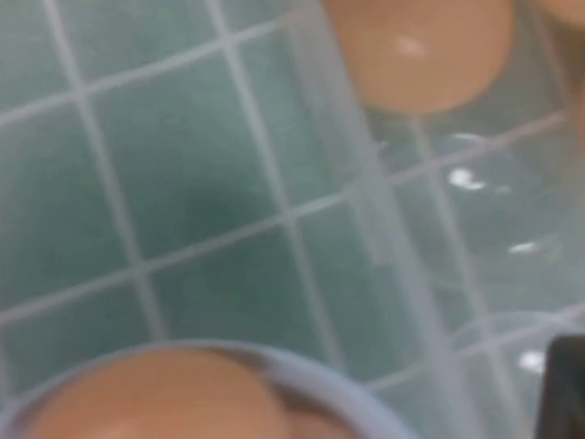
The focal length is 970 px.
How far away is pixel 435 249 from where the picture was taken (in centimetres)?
25.4

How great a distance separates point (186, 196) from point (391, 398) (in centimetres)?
7.4

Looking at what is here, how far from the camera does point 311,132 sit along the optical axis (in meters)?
0.253

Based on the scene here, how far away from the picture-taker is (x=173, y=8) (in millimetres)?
253

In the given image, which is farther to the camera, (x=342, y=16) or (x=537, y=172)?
(x=537, y=172)

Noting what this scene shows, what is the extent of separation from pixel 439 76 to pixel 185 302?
84 millimetres

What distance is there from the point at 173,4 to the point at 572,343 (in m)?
0.169

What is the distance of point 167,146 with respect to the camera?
24.9 cm

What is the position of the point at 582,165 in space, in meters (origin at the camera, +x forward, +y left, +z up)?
(0.260, -0.076, 0.014)

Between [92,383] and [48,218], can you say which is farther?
[48,218]

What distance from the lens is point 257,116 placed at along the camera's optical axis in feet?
0.828

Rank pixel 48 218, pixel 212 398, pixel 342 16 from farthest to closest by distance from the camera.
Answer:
1. pixel 48 218
2. pixel 342 16
3. pixel 212 398

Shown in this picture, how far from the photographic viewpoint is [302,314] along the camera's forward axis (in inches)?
9.78

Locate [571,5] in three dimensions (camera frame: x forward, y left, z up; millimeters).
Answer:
(235, -66, 51)

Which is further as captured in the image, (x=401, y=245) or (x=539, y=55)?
(x=539, y=55)

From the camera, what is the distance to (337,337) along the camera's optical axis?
0.249 meters

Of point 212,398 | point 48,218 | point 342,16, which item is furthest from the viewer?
point 48,218

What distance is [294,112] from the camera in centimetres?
25.3

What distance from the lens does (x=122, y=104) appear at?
24.9cm

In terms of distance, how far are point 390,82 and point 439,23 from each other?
17 millimetres

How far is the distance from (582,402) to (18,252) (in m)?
0.174

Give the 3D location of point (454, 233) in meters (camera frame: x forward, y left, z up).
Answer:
(0.255, -0.042, -0.004)

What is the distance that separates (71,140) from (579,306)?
0.454ft
